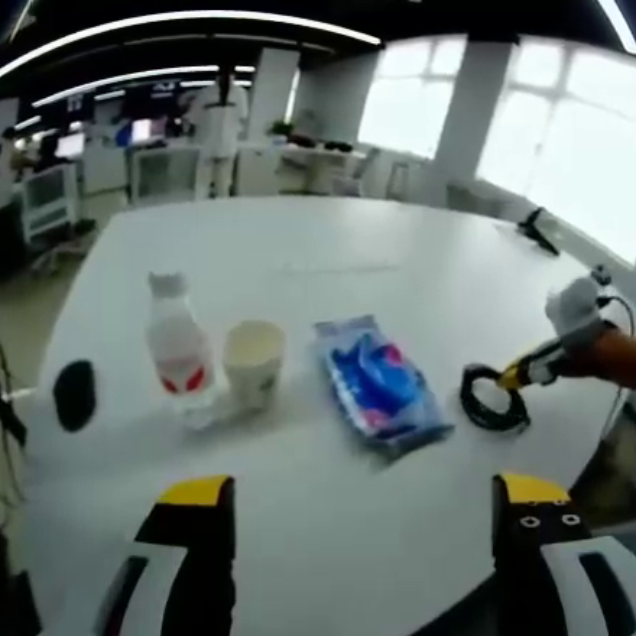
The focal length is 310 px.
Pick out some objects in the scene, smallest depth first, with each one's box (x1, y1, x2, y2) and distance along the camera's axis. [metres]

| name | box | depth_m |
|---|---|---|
| clear plastic bottle | [146, 273, 217, 429] | 0.218 |
| paper cup | [223, 321, 285, 411] | 0.296 |
| blue plastic packet | [315, 315, 452, 460] | 0.343 |
| black cable coil | [460, 364, 530, 432] | 0.383 |
| office chair | [130, 145, 201, 205] | 1.309 |
| office chair | [331, 147, 380, 198] | 2.701 |
| green potted plant | [267, 120, 293, 143] | 2.960 |

